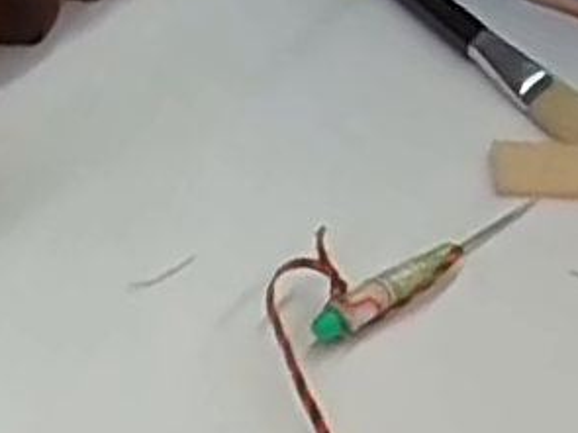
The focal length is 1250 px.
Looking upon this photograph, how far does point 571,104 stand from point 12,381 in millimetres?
254

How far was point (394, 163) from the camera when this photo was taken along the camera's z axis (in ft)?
1.689

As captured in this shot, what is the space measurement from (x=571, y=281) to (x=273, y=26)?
0.758ft

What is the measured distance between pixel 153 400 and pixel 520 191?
0.561ft

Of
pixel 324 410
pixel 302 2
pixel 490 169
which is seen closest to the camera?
pixel 324 410

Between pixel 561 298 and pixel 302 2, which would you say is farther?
pixel 302 2

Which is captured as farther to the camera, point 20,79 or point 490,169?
point 20,79

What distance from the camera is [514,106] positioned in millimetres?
538

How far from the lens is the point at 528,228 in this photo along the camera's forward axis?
1.564ft

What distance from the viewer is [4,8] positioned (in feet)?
1.736

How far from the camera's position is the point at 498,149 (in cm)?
51.6

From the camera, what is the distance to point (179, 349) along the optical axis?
1.433 ft

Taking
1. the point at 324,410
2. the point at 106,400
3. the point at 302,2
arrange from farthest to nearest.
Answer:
the point at 302,2
the point at 106,400
the point at 324,410

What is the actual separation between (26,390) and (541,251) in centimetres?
19.4

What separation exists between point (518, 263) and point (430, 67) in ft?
0.497

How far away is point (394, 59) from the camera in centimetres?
59.6

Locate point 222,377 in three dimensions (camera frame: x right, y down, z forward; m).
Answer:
(-0.022, 0.054, 0.427)

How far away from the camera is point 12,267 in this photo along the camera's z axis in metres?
0.487

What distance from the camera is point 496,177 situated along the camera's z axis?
0.507 metres

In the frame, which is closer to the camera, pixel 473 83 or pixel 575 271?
pixel 575 271

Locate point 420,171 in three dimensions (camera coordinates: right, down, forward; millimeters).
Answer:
(54, -18, 513)

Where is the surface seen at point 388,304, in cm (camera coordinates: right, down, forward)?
(3.5, 3.1, 43.4)

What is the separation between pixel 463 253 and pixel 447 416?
0.244ft
